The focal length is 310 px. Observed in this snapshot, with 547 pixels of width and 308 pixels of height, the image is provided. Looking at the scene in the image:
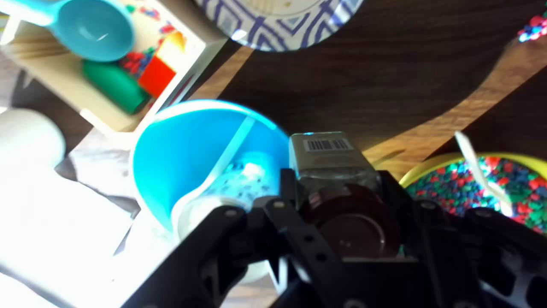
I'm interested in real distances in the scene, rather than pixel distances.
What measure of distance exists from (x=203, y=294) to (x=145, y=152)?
25.0 cm

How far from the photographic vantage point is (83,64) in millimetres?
320

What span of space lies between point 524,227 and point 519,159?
0.596ft

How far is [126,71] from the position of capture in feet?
1.039

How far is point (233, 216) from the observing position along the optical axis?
0.114 metres

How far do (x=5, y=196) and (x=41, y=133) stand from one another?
0.545 ft

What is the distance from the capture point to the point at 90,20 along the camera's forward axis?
28.0cm

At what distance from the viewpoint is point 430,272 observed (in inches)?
3.26

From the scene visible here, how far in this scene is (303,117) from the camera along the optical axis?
1.056 feet

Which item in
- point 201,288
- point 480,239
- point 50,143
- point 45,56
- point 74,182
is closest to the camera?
point 201,288

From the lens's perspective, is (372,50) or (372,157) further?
(372,157)

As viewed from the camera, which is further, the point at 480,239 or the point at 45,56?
the point at 45,56

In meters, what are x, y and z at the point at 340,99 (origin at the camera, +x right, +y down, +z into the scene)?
(0.064, -0.055, 0.307)

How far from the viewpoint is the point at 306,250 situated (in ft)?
0.296

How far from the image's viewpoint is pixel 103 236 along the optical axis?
442 mm

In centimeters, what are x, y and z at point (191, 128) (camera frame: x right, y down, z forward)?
(-8.7, -2.8, 32.8)

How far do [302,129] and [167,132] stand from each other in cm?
13.6

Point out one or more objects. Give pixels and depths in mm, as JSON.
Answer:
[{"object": "bottle", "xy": [327, 156], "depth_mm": 163}]
